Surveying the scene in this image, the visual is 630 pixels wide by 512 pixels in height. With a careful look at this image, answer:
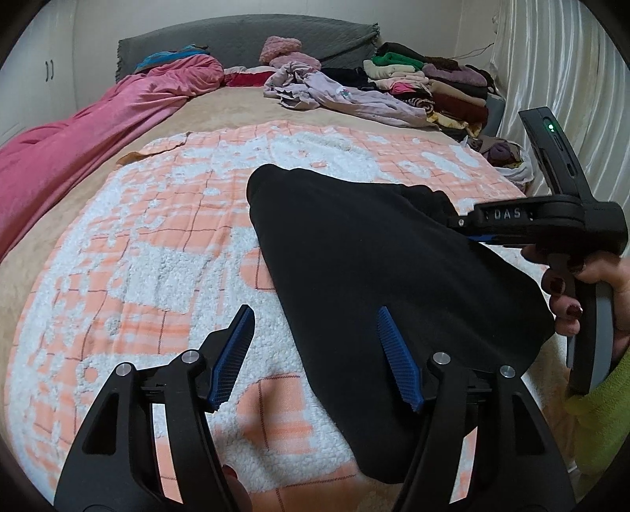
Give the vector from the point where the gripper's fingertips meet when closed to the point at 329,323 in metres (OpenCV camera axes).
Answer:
(0.010, 0.010, 0.016)

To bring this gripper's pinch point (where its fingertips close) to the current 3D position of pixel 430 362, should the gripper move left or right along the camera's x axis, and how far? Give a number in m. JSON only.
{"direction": "right", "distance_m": 0.040}

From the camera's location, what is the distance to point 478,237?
17.5 cm

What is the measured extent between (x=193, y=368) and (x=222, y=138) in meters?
0.495

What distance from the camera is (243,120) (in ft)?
1.886

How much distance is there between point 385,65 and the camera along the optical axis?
4.262 ft

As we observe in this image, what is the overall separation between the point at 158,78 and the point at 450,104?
1.731m

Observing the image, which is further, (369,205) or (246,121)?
(246,121)

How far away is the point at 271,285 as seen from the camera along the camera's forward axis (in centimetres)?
19.6

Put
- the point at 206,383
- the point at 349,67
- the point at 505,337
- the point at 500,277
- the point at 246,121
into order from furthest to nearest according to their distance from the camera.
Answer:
1. the point at 349,67
2. the point at 246,121
3. the point at 500,277
4. the point at 505,337
5. the point at 206,383

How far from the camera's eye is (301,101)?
2.237 ft

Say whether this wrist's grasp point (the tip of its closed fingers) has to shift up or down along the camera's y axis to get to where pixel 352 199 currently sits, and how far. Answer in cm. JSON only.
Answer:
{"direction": "up", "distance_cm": 8.2}

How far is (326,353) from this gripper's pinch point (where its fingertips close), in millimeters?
27

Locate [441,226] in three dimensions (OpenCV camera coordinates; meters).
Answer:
(0.111, -0.022, 0.191)

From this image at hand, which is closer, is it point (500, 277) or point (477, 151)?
point (500, 277)

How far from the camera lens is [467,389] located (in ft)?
0.179

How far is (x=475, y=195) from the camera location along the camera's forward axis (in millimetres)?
370

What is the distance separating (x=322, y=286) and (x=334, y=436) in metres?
0.101

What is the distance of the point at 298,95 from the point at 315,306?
788 millimetres

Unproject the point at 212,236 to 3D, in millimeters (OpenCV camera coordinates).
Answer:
(-101, -14, 226)

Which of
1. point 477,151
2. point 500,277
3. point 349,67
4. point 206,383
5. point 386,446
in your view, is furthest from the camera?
point 349,67

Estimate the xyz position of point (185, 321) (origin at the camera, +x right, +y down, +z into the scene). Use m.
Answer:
(-0.098, 0.054, 0.161)

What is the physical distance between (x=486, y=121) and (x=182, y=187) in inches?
78.80

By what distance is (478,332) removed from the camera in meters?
0.136

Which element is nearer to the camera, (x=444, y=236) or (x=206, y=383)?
(x=206, y=383)

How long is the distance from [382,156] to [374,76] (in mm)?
1496

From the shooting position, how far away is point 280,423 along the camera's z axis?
0.120m
